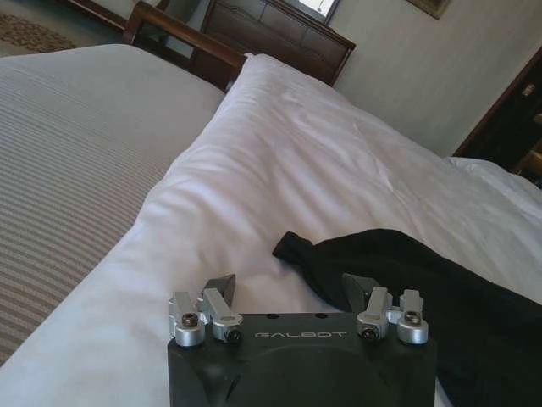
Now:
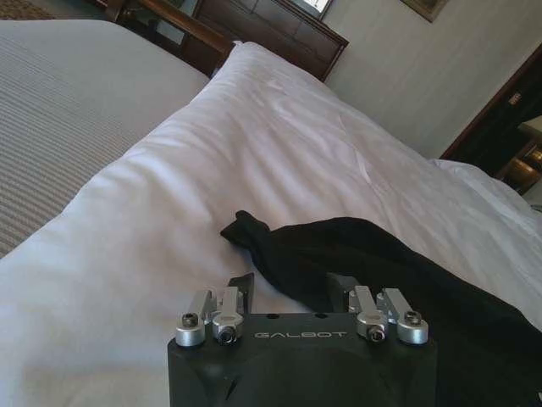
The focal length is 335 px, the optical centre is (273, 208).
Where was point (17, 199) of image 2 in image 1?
[70, 225]
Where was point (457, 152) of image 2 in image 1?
[472, 146]
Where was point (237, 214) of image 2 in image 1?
[285, 235]
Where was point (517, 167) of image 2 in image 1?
[535, 160]
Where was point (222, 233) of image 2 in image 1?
[274, 253]
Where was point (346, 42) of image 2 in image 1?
[353, 45]
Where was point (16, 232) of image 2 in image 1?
[73, 256]
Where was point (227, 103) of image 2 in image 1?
[252, 122]
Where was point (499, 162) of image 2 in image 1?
[515, 156]
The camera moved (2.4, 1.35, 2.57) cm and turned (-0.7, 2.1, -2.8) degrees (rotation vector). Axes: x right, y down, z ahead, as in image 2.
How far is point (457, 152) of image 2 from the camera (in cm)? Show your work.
Match in image 1: (472, 146)
Lens distortion: small
Without the rotation = (472, 146) rotated by (0.7, -2.1, 2.8) degrees = (459, 152)
Disparity in x = 459 - 457 = 2 px, too small to triangulate
Estimated depth ≈ 338.4 cm
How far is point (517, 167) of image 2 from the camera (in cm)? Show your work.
Match in image 1: (535, 160)
Lens distortion: small
Without the rotation = (535, 160) rotated by (0.7, -2.1, 2.8) degrees = (518, 169)
Disparity in y = 169 - 167 = 2 px, too small to triangulate
Estimated depth ≈ 223.2 cm
